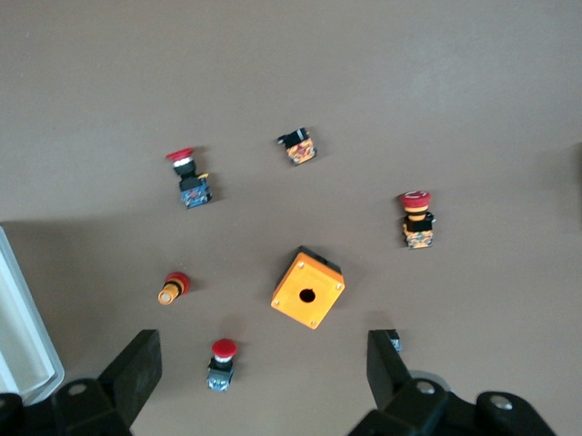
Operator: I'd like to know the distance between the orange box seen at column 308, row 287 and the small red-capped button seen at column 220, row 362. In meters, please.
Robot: 0.206 meters.
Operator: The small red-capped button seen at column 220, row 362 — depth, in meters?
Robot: 0.548 meters.
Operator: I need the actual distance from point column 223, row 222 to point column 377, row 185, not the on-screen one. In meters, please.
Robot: 0.226 meters.
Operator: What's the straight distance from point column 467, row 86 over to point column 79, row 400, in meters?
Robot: 0.504 meters.
